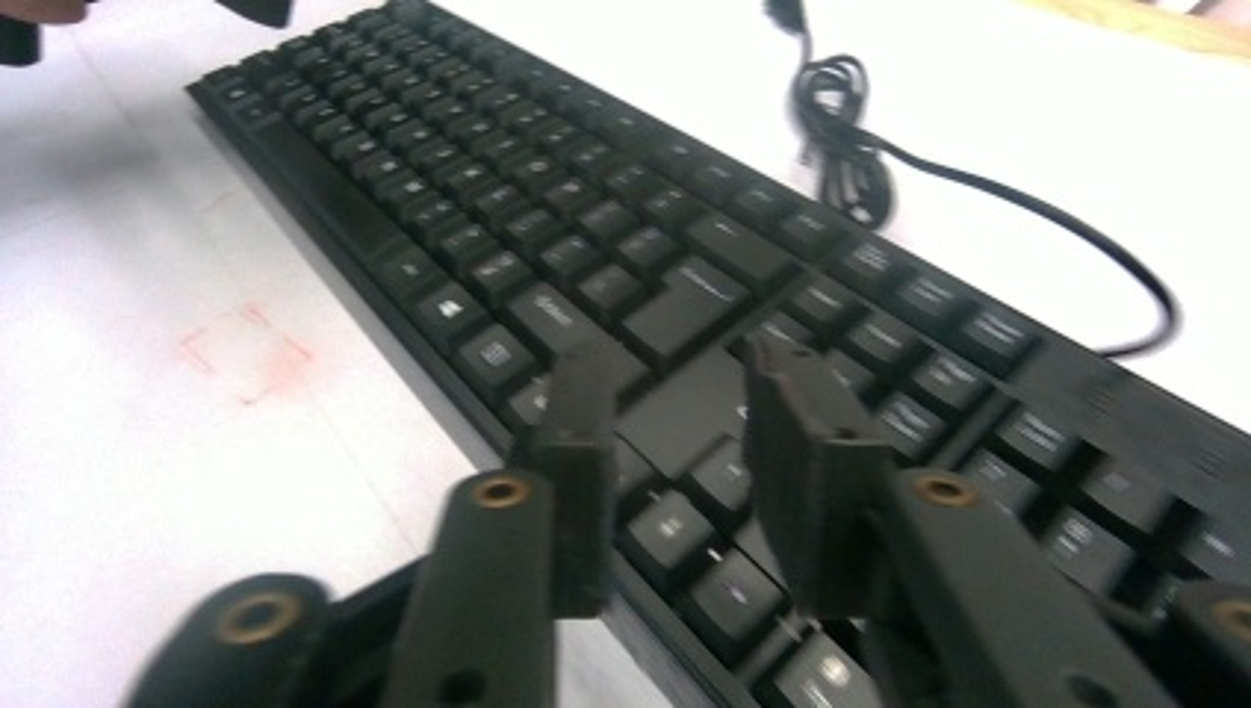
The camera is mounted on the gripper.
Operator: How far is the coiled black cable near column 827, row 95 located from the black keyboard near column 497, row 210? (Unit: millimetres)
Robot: 165 mm.
